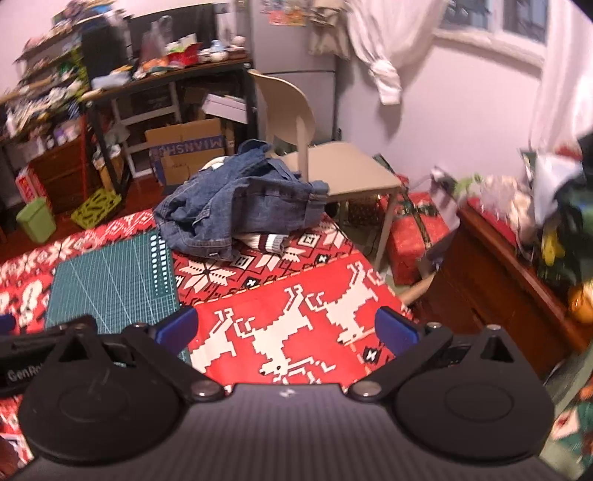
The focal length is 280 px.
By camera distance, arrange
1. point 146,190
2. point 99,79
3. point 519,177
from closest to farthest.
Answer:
point 519,177
point 99,79
point 146,190

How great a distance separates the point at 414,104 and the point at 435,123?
14.6 centimetres

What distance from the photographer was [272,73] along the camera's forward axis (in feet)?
4.426

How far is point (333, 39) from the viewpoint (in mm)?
1177

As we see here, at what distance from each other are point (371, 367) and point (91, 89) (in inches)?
72.63

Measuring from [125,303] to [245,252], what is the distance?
0.783ft

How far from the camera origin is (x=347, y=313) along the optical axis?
0.392m

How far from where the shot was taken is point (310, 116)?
549 millimetres

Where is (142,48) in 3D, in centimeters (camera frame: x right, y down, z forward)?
(-83.5, -113.1, 115.0)

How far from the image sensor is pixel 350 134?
1.657 meters

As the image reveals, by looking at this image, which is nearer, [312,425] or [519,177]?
[312,425]

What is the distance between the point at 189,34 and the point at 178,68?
341 mm

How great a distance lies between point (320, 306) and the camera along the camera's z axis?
405 mm

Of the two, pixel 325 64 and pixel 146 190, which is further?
pixel 146 190

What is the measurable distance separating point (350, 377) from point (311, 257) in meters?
0.221

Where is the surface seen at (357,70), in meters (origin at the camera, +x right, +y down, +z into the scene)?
(0.410, -0.988, 1.333)

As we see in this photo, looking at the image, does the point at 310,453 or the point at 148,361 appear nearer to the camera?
the point at 310,453

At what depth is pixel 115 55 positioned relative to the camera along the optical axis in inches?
44.00

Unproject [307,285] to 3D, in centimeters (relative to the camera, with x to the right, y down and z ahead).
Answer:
(3.5, 7.0, 43.5)

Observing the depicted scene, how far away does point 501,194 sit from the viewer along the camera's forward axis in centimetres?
52.3

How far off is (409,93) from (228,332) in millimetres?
1267

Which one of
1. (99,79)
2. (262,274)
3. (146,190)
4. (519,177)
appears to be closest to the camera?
(262,274)

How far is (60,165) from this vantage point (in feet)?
4.307
